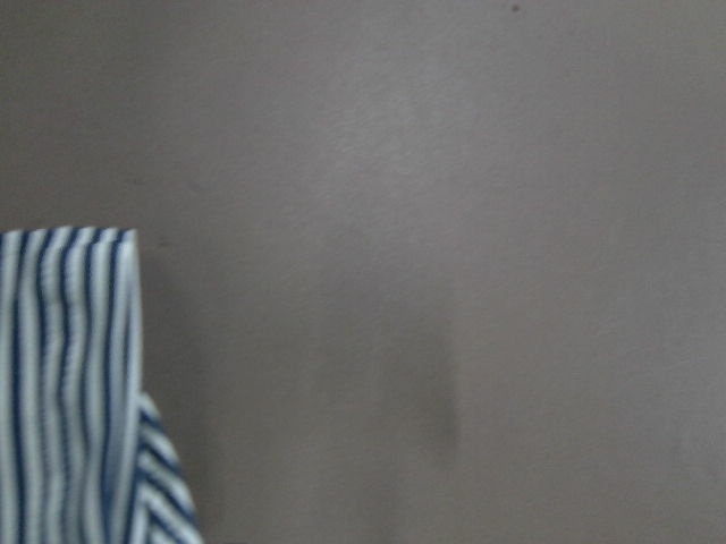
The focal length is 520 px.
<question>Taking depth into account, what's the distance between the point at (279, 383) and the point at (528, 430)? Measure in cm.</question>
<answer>About 9.8 cm.</answer>
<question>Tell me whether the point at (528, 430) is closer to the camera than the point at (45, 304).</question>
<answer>No.</answer>
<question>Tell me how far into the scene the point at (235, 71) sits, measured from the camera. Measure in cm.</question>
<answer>About 18.6 cm.</answer>
